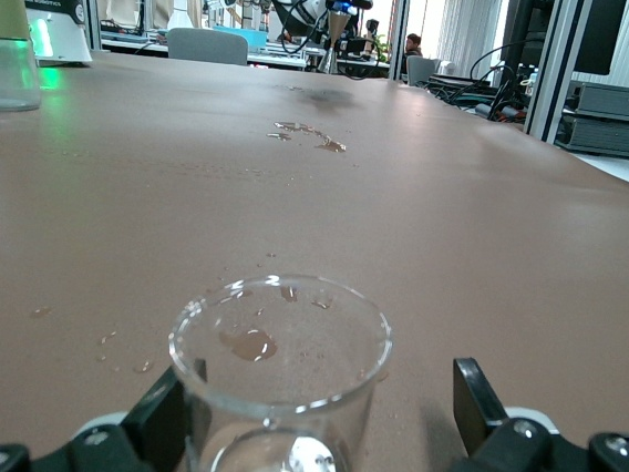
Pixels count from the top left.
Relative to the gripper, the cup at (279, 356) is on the left.
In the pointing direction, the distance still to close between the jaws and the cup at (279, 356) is 0.5 in.
